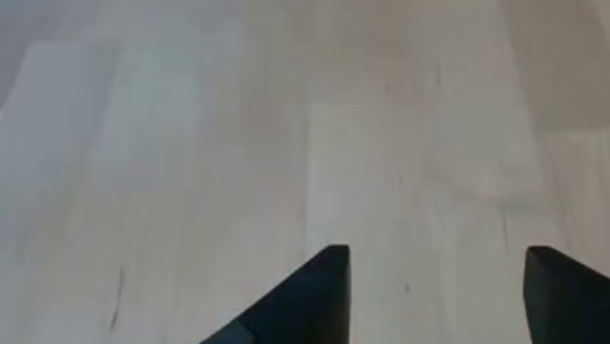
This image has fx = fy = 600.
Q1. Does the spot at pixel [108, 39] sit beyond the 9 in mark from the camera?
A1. yes

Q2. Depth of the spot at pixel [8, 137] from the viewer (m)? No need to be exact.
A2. about 0.27 m

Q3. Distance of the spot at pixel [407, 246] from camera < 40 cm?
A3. yes

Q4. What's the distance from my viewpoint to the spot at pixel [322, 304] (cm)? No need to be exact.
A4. about 8 cm

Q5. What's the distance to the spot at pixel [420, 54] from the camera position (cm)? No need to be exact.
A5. about 27 cm

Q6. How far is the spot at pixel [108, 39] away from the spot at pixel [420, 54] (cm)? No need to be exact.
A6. about 15 cm

